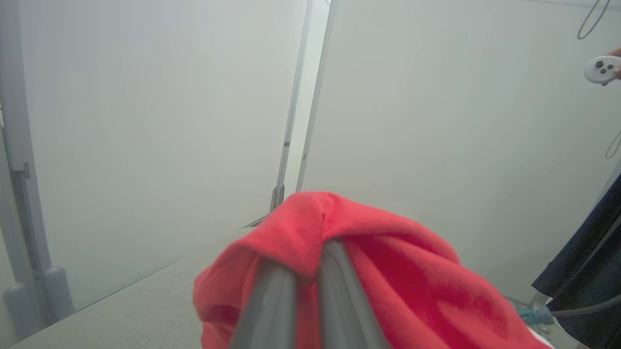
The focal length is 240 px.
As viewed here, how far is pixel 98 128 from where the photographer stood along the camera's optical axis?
1.784 feet

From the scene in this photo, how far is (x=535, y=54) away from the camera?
2.224ft

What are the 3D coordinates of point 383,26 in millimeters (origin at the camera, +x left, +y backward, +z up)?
(-247, -830, 505)

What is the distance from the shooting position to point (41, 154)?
46.7 centimetres

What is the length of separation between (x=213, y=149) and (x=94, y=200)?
37.4cm

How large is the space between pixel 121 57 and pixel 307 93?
29.59 inches

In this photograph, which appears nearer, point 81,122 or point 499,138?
point 81,122

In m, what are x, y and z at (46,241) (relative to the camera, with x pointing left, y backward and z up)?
(0.613, -0.517, -0.155)

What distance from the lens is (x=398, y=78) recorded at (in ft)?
2.885

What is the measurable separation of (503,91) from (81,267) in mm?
1321

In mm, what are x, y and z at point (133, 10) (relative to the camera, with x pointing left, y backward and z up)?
(366, -488, 341)

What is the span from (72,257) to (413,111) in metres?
1.129

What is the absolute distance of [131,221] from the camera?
0.688 metres

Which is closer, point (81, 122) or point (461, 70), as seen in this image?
point (81, 122)

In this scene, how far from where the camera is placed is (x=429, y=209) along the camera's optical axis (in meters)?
0.856

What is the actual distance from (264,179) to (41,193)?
2.548 ft

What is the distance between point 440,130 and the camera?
86.1 centimetres

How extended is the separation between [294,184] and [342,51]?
631 mm

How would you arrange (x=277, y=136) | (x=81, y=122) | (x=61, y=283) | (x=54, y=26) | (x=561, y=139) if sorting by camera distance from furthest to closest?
(x=277, y=136) → (x=561, y=139) → (x=61, y=283) → (x=81, y=122) → (x=54, y=26)

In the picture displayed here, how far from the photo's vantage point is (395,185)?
0.916 meters

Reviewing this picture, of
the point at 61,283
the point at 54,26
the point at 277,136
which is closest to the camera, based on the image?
the point at 54,26

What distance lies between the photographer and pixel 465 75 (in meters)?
0.777

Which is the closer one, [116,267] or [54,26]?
[54,26]
